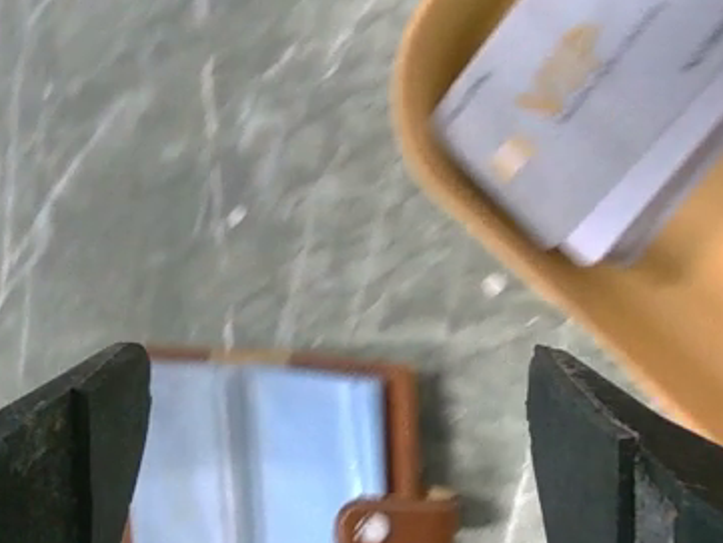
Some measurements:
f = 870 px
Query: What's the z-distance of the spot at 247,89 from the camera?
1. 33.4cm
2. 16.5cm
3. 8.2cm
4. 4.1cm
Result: 1
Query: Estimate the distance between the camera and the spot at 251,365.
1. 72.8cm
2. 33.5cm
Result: 2
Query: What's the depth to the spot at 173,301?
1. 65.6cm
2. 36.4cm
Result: 2
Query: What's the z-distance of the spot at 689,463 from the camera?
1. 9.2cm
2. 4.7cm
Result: 1
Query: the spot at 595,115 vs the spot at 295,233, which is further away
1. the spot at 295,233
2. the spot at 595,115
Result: 1
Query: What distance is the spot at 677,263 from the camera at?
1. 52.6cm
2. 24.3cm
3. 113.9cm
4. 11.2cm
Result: 2
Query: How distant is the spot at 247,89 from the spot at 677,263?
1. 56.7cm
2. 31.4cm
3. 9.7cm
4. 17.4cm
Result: 4
